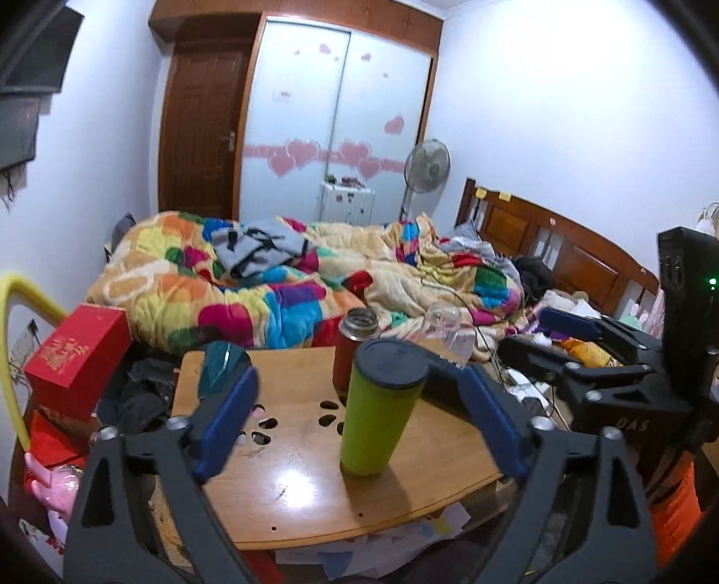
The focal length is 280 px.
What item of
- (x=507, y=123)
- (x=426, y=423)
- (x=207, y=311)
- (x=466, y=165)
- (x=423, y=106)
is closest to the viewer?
(x=426, y=423)

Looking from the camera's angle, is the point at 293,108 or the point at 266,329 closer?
the point at 266,329

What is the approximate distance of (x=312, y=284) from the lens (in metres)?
0.775

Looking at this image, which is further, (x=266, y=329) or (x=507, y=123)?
(x=507, y=123)

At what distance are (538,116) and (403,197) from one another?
1.483m

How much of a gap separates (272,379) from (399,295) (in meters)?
0.512

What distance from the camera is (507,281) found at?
3.046 feet

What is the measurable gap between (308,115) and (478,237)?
1599 millimetres

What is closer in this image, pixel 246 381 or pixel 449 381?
pixel 246 381

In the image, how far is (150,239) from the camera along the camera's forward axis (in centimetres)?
82.0

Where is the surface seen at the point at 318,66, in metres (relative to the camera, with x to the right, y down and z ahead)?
(-0.328, -1.807, 1.662)

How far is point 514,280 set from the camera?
0.951 meters

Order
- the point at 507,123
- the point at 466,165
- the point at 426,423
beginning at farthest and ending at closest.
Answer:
the point at 466,165
the point at 507,123
the point at 426,423

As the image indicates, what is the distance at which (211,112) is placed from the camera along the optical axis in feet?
6.566

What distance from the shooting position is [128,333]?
0.473 meters

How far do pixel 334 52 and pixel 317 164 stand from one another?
102.4 cm

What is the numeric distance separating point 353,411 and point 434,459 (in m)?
0.183

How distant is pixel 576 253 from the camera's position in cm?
103.9

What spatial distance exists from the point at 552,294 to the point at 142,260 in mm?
1594

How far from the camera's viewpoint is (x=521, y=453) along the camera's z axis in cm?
6.6

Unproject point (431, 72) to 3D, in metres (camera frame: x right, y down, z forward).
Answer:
(0.662, -2.014, 1.895)

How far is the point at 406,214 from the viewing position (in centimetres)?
233.6

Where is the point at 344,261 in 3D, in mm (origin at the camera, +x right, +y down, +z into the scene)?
(-53, -104, 955)
